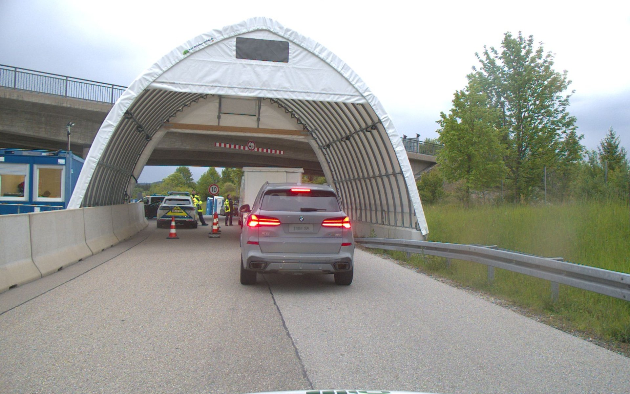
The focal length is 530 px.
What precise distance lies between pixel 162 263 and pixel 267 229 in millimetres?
4622

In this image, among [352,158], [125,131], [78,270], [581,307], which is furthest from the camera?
[352,158]

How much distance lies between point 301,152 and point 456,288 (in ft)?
110

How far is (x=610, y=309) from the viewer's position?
732cm

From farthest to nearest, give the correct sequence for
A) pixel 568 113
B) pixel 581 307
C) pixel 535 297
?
pixel 568 113 → pixel 535 297 → pixel 581 307

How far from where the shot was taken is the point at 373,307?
24.6ft

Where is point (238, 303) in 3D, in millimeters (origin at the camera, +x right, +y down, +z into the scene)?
(-1172, 1504, 7615)

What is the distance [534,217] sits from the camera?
1396 cm

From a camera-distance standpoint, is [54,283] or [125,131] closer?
[54,283]

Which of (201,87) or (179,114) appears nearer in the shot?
(201,87)

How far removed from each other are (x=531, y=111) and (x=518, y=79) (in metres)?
4.43

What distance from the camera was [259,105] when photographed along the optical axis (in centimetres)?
2601

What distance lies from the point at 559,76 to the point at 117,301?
32041mm

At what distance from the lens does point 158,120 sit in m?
22.8

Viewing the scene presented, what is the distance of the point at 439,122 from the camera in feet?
91.9

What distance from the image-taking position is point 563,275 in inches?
289

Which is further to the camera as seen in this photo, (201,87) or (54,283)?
(201,87)

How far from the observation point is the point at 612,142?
57.8m

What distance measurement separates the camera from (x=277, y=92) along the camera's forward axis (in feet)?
52.8

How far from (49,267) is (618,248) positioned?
10.7 metres

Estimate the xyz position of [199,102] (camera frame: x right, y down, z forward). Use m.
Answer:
(-5.77, -4.15, 25.40)

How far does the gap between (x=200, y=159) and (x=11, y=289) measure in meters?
35.1

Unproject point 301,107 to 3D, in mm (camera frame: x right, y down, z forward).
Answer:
(-845, -3766, 24395)
